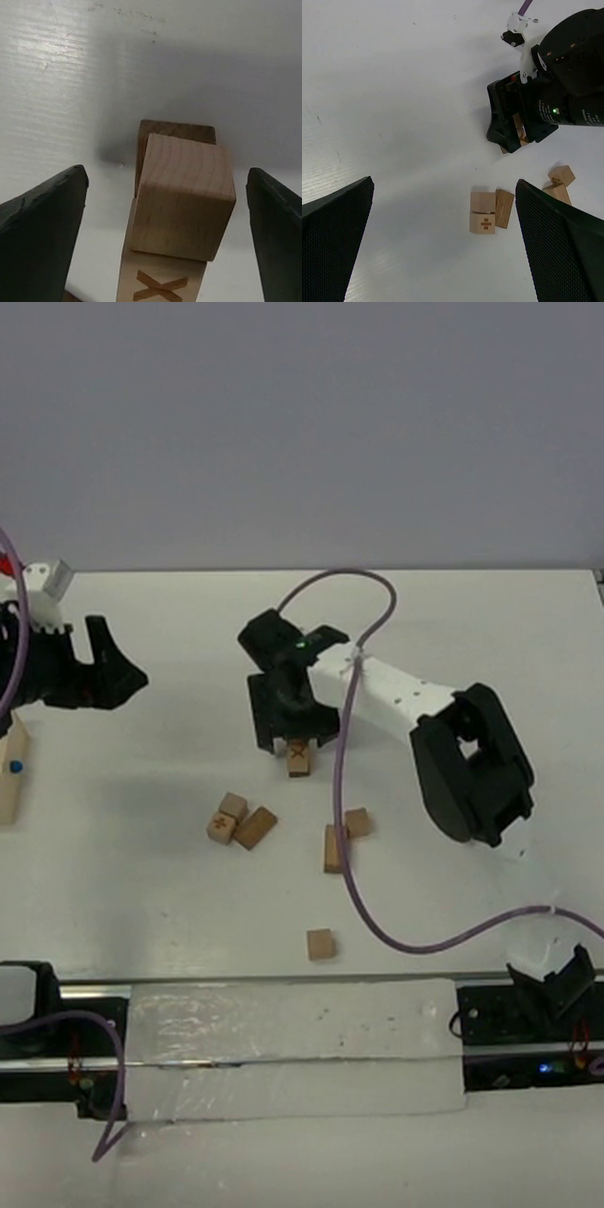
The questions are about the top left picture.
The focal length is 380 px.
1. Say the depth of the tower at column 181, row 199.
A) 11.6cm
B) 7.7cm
A
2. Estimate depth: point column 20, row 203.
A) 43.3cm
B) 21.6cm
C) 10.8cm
C
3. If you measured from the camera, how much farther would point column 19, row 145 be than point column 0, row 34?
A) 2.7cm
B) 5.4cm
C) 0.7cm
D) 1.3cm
A
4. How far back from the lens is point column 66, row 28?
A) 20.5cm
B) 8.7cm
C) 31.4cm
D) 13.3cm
D
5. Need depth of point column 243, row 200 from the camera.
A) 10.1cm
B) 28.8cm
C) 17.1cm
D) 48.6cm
C
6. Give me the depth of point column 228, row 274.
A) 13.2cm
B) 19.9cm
B
